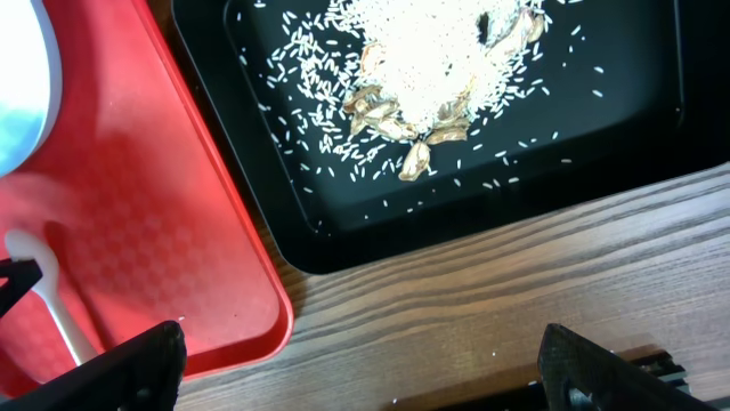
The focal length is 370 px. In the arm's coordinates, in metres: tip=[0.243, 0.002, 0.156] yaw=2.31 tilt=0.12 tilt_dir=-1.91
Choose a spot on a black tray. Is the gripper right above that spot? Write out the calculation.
Black tray: pixel (645, 135)
Where the gripper would land: (376, 179)
Error right in the image ≈ 0.164 m
Error up in the image ≈ 0.033 m
Image right, in the arm's axes = (cos(yaw), sin(yaw)) = (cos(2.31), sin(2.31)) = (-0.674, 0.739)
Image up, in the arm's axes = (-sin(yaw), cos(yaw)) = (-0.739, -0.674)
Move = error right × image right + error up × image up = 0.164 × (-0.674, 0.739) + 0.033 × (-0.739, -0.674) = (-0.135, 0.099) m
Target = tip + move = (0.243, 0.002) + (-0.135, 0.099) = (0.108, 0.101) m
Length of the move = √((-0.135)² + 0.099²) = 0.167 m
Lined up (within 0.02 m)? 0.167 ≥ 0.02, so no
